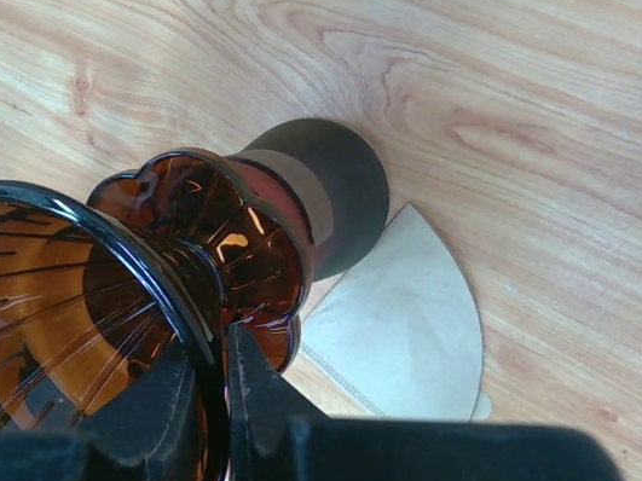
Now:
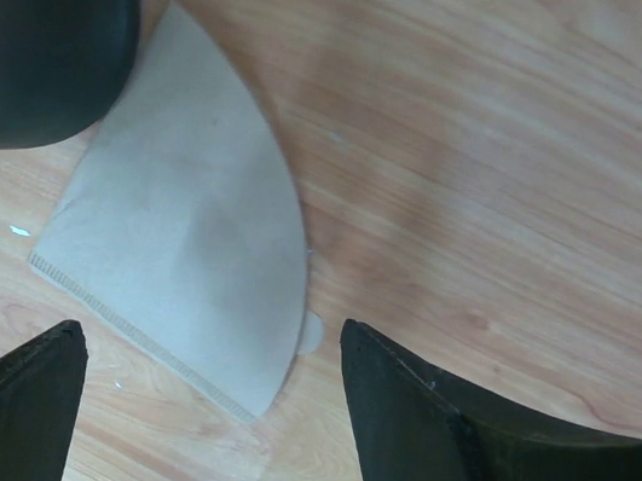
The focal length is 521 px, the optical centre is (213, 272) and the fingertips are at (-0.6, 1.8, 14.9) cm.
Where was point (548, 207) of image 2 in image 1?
out of view
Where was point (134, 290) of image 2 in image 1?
[361, 366]
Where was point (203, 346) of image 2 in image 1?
[404, 407]
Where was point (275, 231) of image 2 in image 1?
[462, 340]
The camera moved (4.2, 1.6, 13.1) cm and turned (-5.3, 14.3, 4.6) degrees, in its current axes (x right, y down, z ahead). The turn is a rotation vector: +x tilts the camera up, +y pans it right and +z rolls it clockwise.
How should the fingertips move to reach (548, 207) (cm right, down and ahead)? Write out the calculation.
Same point in image 1: out of view, so can't triangulate
Depth by eye ~ 16.1 cm
Right of the camera = (x - centre x) * depth / focal length = (548 - 213) * 16.1 / 521 = 10.4 cm
Down from the camera = (y - centre y) * depth / focal length = (207 - 272) * 16.1 / 521 = -2.0 cm
Offset = (right, down, depth) - fingertips = (10.4, -2.0, 16.1) - (-0.6, 1.8, 14.9) = (11.0, -3.8, 1.2) cm
Between the fingers? no
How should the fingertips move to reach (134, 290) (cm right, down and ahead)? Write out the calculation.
Same point in image 1: (361, 366)
Lens distortion: small
Without the rotation = (361, 366) rotated by (5.3, -14.3, -4.6) degrees = (231, 308)
Disparity in x = 231 - 134 = 97 px
Pixels from centre = 231 - 213 = 18 px
Depth = (focal length * move right - pixels from centre * move ahead) / disparity = (521 * 4.2 - 18 * 13.1) / 97 = (2188.2 - 235.8) / 97 = 1952.4 / 97 = 20.1 cm
Right of the camera = (x - centre x) * depth / focal length = (134 - 213) * 20.1 / 521 = -3.0 cm
Down from the camera = (y - centre y) * depth / focal length = (290 - 272) * 20.1 / 521 = 0.7 cm
Offset = (right, down, depth) - fingertips = (-3.0, 0.7, 20.1) - (-0.6, 1.8, 14.9) = (-2.4, -1.1, 5.2) cm
Between the fingers? no
